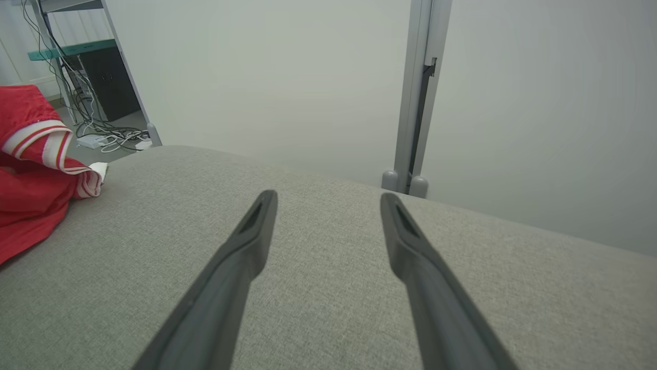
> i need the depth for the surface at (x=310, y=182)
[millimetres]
roughly 403 mm
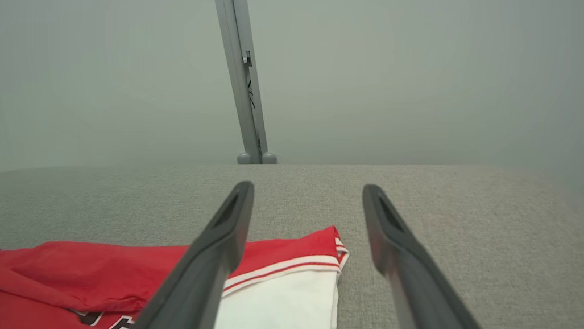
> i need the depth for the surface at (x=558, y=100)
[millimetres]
roughly 565 mm
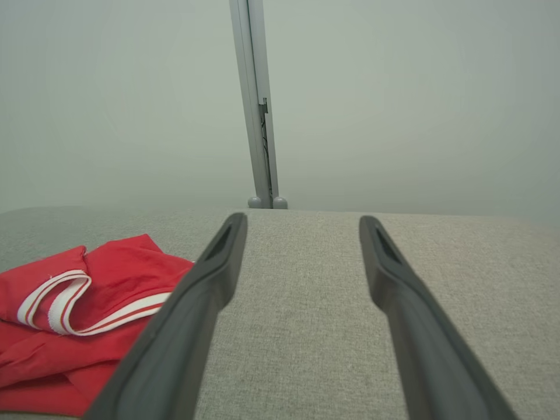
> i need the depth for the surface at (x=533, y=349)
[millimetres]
roughly 223 mm
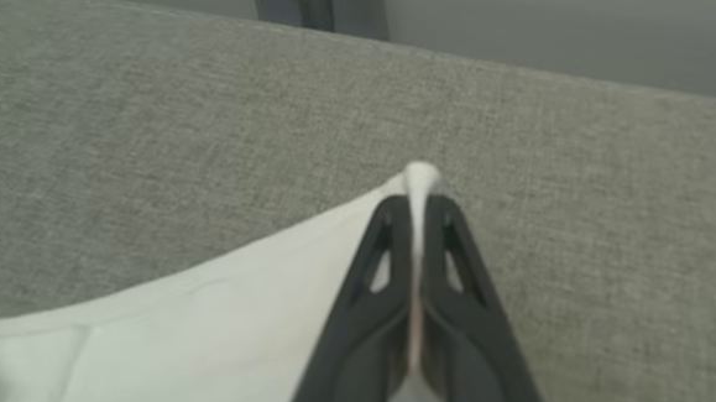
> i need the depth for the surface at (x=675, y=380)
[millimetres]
roughly 121 mm
